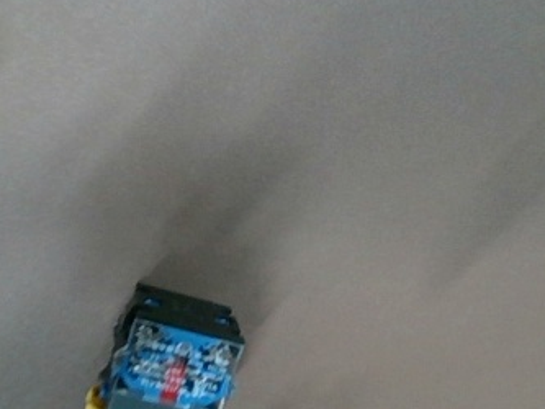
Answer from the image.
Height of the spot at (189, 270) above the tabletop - 0 centimetres
